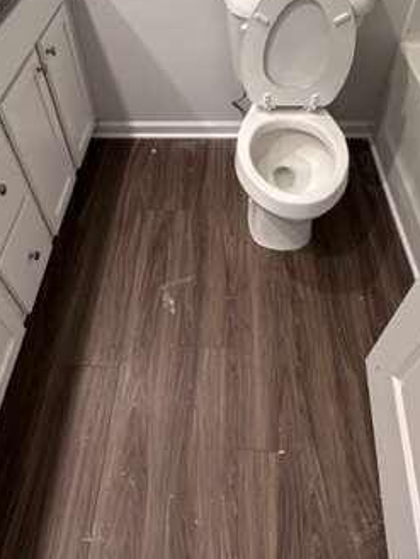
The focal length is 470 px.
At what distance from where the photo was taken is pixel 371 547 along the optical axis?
1.20m

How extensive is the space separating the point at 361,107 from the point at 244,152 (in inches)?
30.0

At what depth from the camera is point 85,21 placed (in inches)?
60.0

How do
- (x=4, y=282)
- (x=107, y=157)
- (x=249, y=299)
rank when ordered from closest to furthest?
1. (x=4, y=282)
2. (x=249, y=299)
3. (x=107, y=157)

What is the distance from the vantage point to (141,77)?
5.61 ft

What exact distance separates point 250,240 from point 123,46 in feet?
2.84

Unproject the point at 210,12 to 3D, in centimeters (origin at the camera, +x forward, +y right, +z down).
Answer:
(149, 0, -94)

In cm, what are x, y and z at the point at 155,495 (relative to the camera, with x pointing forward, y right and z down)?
(125, -14, 51)

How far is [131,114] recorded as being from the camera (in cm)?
188

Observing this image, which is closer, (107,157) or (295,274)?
(295,274)

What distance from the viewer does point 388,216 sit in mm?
1693

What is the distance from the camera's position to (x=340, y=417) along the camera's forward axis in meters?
1.34

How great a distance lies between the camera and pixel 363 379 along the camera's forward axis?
140 centimetres

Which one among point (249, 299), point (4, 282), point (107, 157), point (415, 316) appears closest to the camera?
point (415, 316)

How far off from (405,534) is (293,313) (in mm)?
607

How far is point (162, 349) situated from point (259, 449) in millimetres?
377

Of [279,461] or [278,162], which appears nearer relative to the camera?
[279,461]

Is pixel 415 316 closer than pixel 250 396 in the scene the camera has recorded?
Yes

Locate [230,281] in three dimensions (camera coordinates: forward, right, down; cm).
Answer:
(156, 6, -1)

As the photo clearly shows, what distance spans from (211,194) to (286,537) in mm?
1083

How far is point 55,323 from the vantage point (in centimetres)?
150

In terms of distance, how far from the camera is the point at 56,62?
1400mm

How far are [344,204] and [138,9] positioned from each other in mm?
1027
